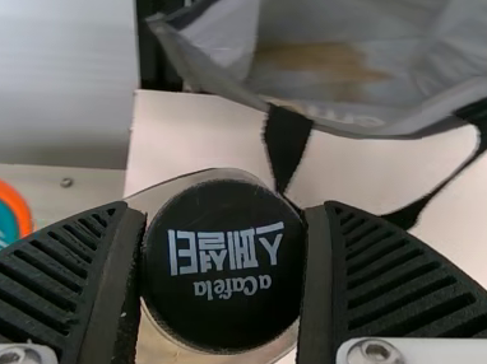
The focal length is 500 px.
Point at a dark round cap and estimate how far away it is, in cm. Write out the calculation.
Pixel: (223, 257)
Edges: (223, 180), (223, 350)
Span in pixels = 350 − 180 = 170 px
Real span ≈ 3.8 cm
Depth = focal length × real span ÷ span in pixels = 500 × 3.8 ÷ 170 = 11.2 cm
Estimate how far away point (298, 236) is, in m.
0.117
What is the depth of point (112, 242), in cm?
10.6
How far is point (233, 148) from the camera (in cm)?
44.9
